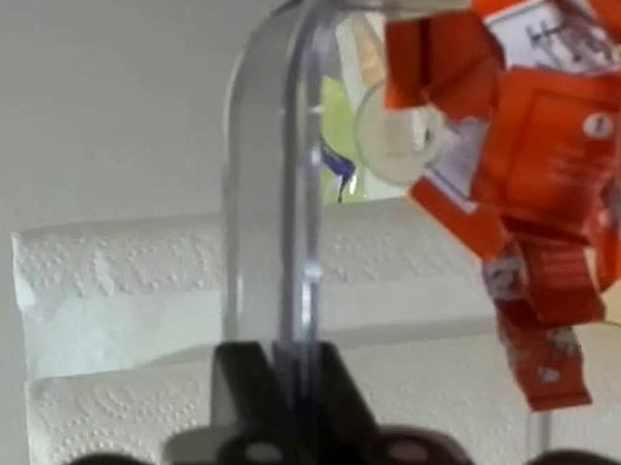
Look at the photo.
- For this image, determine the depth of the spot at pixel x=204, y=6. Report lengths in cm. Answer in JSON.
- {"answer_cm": 119.6}
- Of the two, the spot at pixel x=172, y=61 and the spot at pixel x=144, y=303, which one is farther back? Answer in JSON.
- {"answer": "spot at pixel x=172, y=61"}
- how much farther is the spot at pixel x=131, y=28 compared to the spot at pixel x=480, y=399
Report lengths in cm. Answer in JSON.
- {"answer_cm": 72.6}
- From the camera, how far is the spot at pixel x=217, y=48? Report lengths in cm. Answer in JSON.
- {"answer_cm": 116.4}
